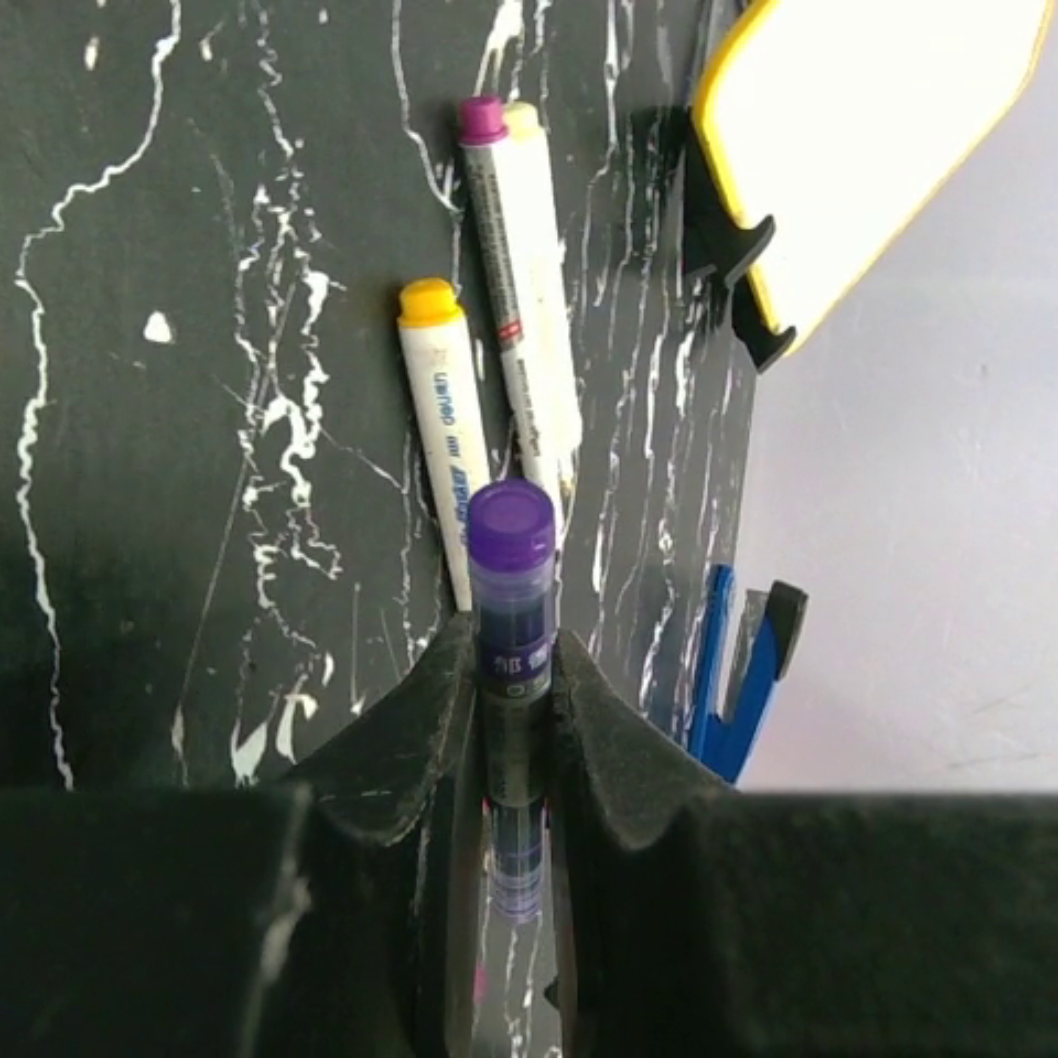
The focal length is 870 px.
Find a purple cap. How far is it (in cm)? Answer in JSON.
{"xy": [510, 512], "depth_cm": 10.2}
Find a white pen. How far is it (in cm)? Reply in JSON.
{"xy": [433, 320], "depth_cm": 17.1}
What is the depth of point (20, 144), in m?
0.097
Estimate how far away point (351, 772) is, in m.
0.082
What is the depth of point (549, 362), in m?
0.225
